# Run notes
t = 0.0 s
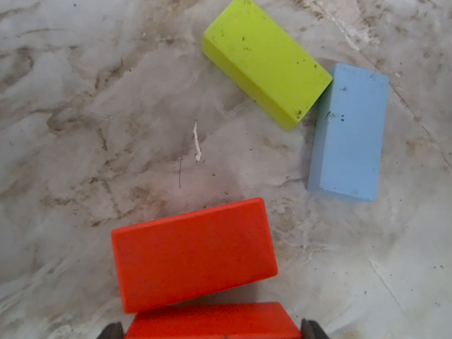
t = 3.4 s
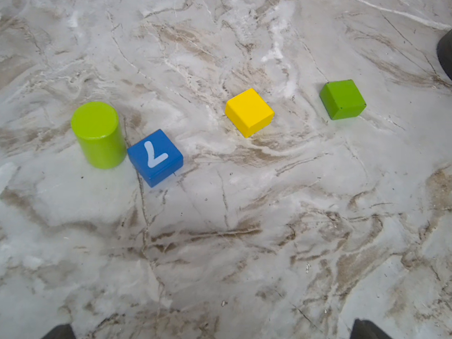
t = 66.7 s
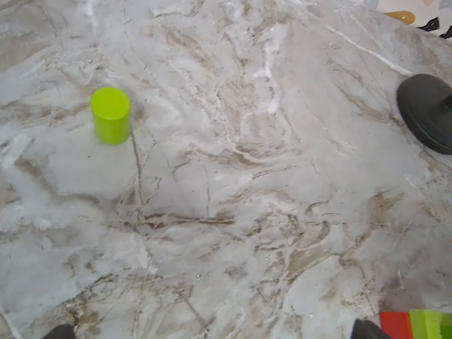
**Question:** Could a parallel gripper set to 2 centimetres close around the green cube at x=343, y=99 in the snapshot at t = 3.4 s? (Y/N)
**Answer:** N.

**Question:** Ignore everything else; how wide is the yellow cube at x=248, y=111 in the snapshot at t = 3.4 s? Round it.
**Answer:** 3 centimetres.

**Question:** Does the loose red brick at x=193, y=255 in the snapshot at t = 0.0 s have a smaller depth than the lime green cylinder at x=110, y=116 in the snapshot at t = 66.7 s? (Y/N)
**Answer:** Y.

